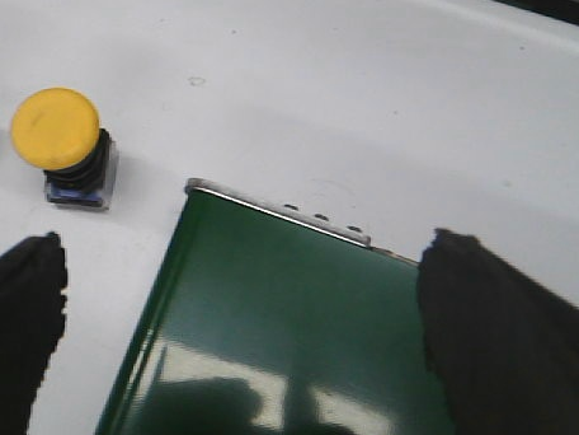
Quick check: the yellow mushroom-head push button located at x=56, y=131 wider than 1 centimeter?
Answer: yes
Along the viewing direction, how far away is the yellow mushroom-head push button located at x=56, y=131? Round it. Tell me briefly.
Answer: Looks like 26 centimeters.
